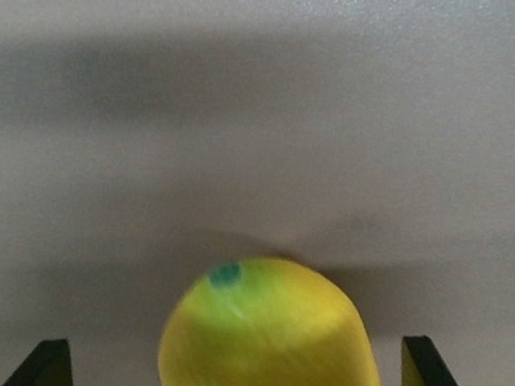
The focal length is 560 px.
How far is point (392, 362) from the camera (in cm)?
19.6
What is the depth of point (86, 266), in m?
0.19
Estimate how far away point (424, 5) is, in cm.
17.0
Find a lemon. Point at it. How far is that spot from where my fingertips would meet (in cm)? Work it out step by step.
Where the fingertips would meet: pixel (237, 346), depth ≈ 16.4 cm
Lemon: pixel (266, 360), depth ≈ 14.3 cm
Ahead = object depth − fingertip depth = 14.3 − 16.4 = -2.1 cm
Right of the fingertips ≈ 0.9 cm
Down from the fingertips ≈ -0.4 cm
Total distance = √(ahead² + right² + down²) = √((-2.1)² + 0.9² + (-0.4)²) = 2.3 cm
